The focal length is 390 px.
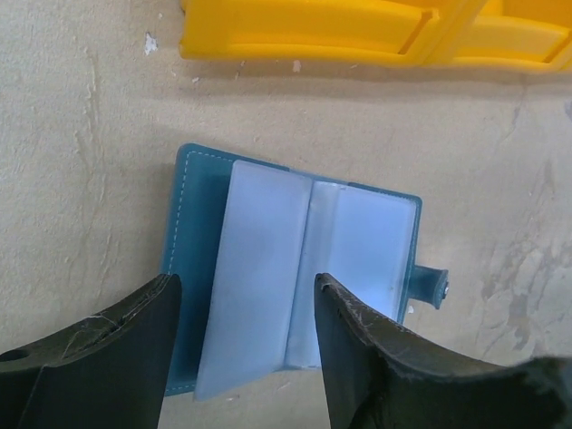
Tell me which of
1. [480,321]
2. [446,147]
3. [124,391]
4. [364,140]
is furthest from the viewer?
[480,321]

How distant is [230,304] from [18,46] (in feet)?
0.414

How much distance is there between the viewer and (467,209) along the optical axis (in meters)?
0.271

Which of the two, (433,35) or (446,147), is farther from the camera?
(446,147)

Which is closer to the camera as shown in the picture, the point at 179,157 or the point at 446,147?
the point at 179,157

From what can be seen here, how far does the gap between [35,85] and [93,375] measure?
0.388ft

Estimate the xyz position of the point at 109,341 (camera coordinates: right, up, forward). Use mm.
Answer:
(-37, -26, 78)

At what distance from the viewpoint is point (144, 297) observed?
0.358 feet

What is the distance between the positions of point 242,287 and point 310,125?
8.9 cm

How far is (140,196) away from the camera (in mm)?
161

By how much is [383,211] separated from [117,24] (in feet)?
0.507

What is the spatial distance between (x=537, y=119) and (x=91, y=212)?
317 millimetres

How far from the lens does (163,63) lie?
0.161 metres

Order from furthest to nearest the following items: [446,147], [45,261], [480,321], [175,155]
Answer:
[480,321] > [446,147] > [175,155] > [45,261]

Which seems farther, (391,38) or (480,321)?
(480,321)

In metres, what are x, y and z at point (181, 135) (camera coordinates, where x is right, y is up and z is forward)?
(-0.046, 0.034, 0.168)

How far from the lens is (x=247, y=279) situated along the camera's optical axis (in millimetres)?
169

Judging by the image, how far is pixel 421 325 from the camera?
0.849 feet

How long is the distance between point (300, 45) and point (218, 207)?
73 millimetres

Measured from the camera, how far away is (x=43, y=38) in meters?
0.139

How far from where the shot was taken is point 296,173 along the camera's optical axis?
188mm

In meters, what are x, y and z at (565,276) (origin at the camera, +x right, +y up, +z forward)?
(0.243, -0.054, 0.348)

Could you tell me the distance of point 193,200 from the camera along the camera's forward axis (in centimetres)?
15.5
